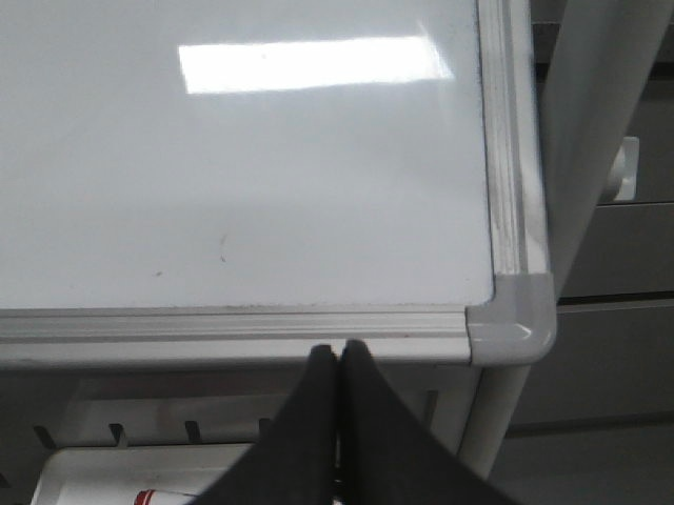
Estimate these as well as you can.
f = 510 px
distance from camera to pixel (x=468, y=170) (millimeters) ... 198
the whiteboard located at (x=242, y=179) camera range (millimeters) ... 192
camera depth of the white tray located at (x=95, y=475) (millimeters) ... 294
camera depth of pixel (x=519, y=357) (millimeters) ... 184
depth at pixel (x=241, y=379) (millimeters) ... 191
